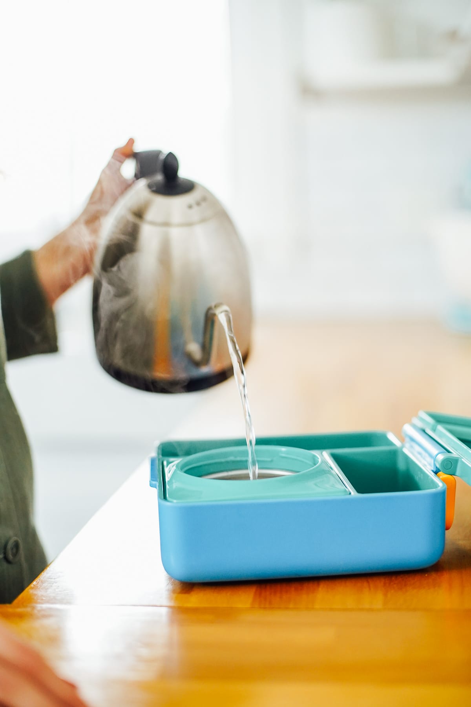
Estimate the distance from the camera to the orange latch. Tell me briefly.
About 33.4 inches.
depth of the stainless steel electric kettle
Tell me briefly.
Close to 37.9 inches.
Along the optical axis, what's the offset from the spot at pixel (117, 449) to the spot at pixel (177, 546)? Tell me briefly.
Depth difference is -18.0 inches.
